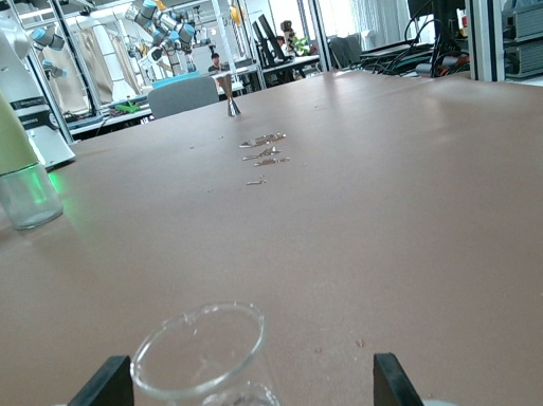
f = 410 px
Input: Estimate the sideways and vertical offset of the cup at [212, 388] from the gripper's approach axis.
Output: Left by 2.3 cm, down by 3.0 cm
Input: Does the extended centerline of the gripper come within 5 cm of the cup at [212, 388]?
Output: Yes
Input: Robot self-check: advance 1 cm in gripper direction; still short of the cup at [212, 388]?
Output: Yes
